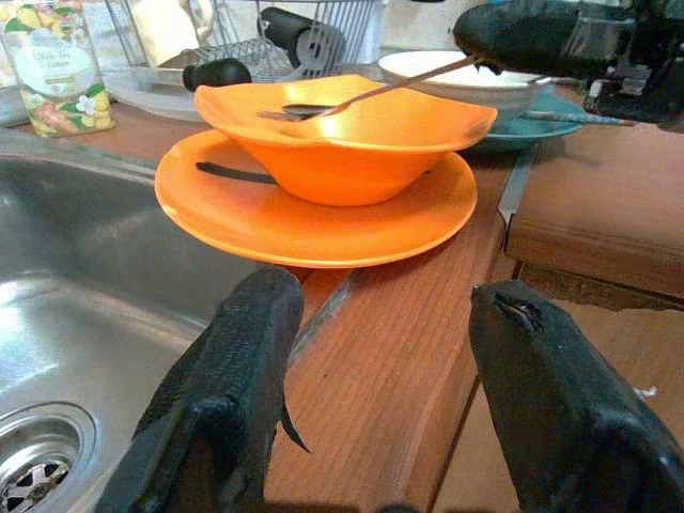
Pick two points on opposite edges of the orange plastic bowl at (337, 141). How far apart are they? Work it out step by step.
Real size: about 14.3 cm
Edge pixels: (244, 149), (488, 129)
Apparent size = sqrt((488 - 244)^2 + (149 - 129)^2) = 245 px
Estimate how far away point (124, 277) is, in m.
0.421
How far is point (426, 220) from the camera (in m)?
0.270
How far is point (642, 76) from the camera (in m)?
0.191
